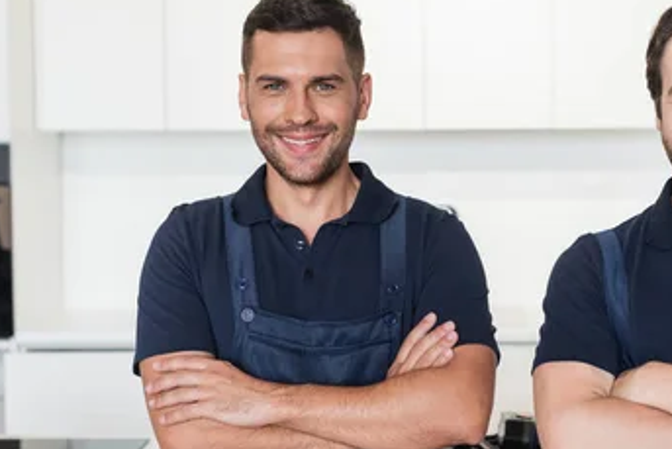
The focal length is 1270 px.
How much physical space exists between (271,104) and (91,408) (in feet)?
7.17

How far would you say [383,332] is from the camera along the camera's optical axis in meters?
1.81

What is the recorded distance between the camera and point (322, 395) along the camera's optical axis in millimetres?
1751

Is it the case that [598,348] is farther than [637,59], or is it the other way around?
[637,59]

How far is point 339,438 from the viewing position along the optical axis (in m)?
1.73

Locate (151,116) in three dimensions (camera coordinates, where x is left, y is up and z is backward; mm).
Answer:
(562, 331, -3936)

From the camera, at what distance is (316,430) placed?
5.69ft

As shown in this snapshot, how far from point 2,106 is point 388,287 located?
2.28m

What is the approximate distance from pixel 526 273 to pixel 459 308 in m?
2.38

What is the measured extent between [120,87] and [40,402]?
98 centimetres

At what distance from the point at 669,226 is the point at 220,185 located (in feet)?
8.88

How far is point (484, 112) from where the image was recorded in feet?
12.5

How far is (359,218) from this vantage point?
1856 millimetres

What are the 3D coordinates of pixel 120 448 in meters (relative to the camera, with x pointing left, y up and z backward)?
(0.41, -0.43, -2.46)

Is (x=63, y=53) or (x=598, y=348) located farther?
(x=63, y=53)

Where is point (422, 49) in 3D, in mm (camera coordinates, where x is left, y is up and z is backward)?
(-260, 526, -3809)

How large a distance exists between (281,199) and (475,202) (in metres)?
2.36

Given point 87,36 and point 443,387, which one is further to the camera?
point 87,36

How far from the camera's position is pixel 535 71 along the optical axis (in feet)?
12.4

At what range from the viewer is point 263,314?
1.81 metres

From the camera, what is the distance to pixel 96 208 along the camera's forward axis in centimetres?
434
